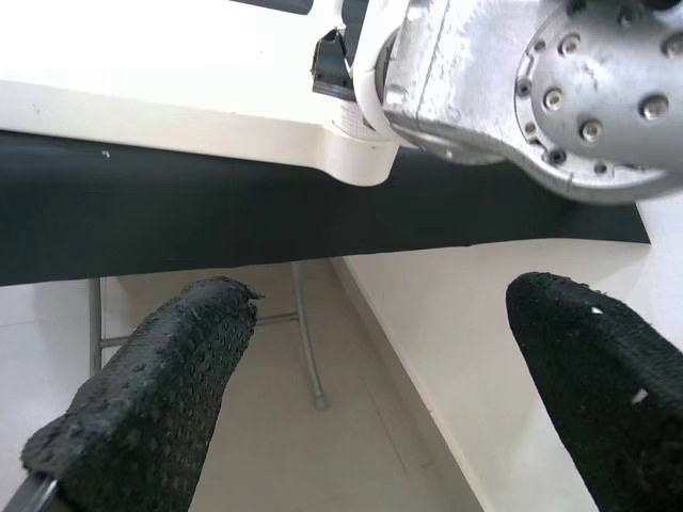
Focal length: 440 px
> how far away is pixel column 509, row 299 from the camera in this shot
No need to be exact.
About 10 centimetres.
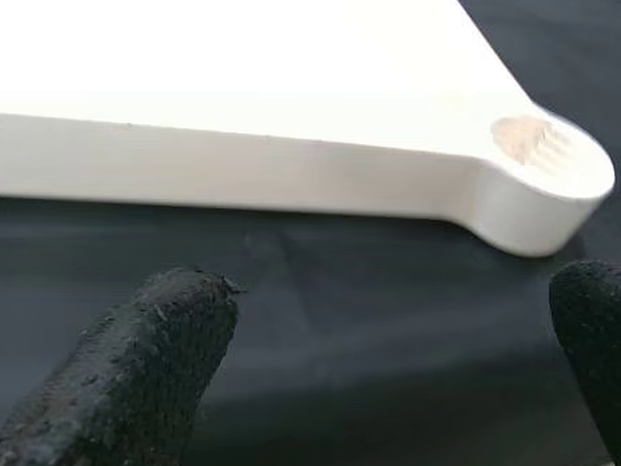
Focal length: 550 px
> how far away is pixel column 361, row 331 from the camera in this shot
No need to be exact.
About 19 centimetres.
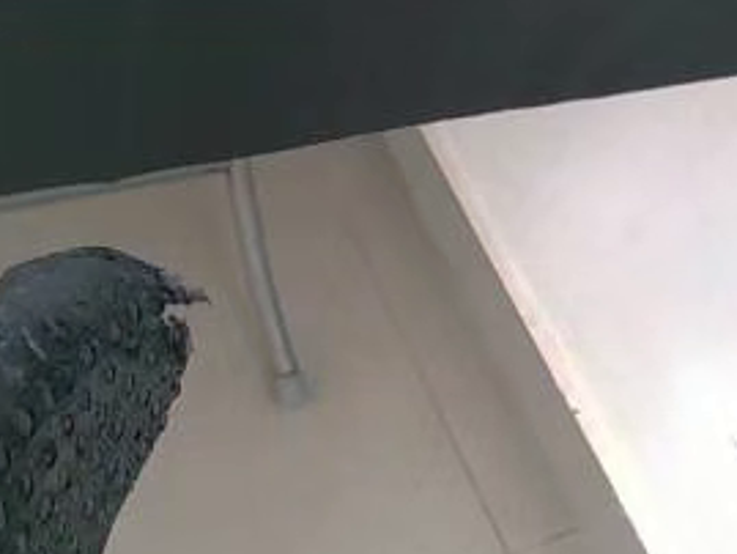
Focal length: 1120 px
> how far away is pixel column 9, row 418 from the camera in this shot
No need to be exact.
About 7 centimetres.
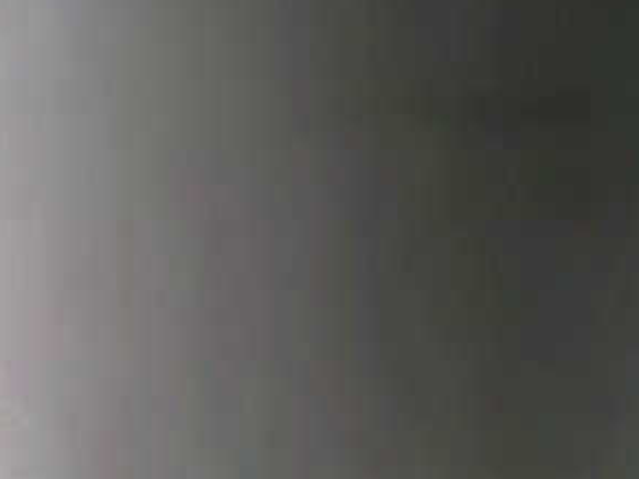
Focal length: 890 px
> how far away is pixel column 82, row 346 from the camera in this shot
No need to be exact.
About 5 centimetres.
